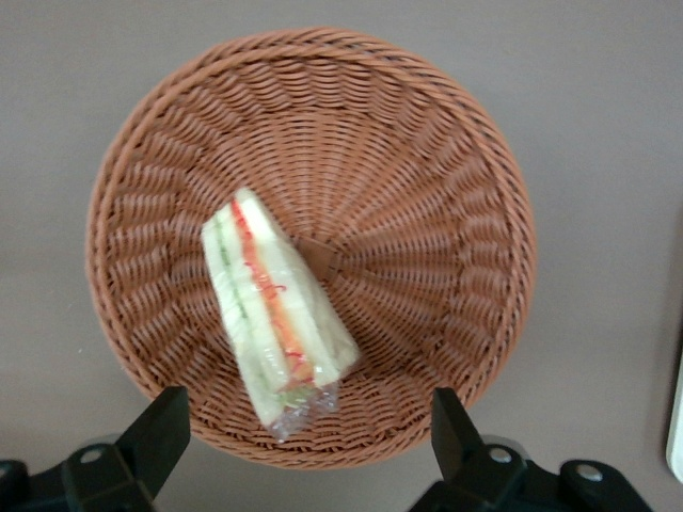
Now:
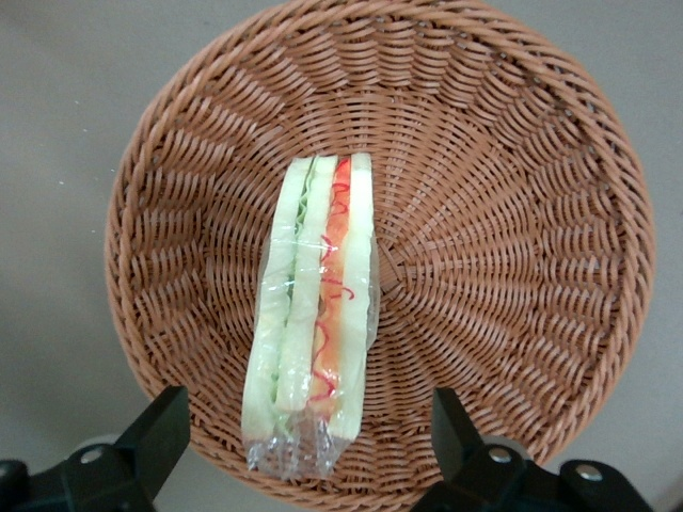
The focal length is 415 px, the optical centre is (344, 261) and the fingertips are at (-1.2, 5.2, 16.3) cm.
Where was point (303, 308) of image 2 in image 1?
[258, 320]
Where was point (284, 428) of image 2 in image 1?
[287, 402]
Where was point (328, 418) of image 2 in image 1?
[311, 377]
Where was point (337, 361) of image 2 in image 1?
[293, 336]
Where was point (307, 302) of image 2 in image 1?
[258, 313]
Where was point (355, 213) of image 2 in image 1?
[258, 233]
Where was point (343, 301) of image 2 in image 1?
[279, 295]
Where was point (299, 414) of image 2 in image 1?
[288, 387]
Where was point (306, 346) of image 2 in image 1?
[272, 342]
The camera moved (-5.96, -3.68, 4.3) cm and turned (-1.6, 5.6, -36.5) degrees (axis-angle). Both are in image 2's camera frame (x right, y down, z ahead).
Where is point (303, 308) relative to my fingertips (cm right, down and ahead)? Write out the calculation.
Same point in image 1: (258, 320)
Lens distortion: small
Without the rotation = (258, 320) rotated by (1.6, -5.6, 36.5) degrees = (202, 233)
Disparity in x = 202 - 303 = -101 px
Pixels from centre = 202 - 344 = -142 px
Depth = (focal length * move right - pixels from centre * move ahead) / disparity = (415 * (-5.96) - (-142) * 4.3) / (-101) = (-2473.4 - (-610.6)) / (-101) = -1862.8 / (-101) = 18.4 cm
Right of the camera = (x - centre x) * depth / focal length = (303 - 344) * 18.4 / 415 = -1.8 cm
Down from the camera = (y - centre y) * depth / focal length = (308 - 261) * 18.4 / 415 = 2.1 cm
Offset = (right, down, depth) - fingertips = (-1.8, 2.1, 18.4) - (-1.2, 5.2, 16.3) = (-0.6, -3.1, 2.1) cm
Would the fingertips close on that exact spot? no
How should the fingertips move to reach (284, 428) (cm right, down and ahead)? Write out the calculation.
Same point in image 1: (287, 402)
Lens distortion: small
Without the rotation = (287, 402) rotated by (1.6, -5.6, 36.5) degrees = (177, 318)
Disparity in y = 318 - 428 = -110 px
Pixels from centre = 318 - 261 = 57 px
Depth = (focal length * move down - pixels from centre * move ahead) / disparity = (415 * (-3.68) - 57 * 4.3) / (-110) = (-1527.2 - 245.1) / (-110) = -1772.3 / (-110) = 16.1 cm
Right of the camera = (x - centre x) * depth / focal length = (284 - 344) * 16.1 / 415 = -2.3 cm
Down from the camera = (y - centre y) * depth / focal length = (428 - 261) * 16.1 / 415 = 6.5 cm
Offset = (right, down, depth) - fingertips = (-2.3, 6.5, 16.1) - (-1.2, 5.2, 16.3) = (-1.1, 1.3, -0.2) cm
Would the fingertips close on that exact spot? maybe
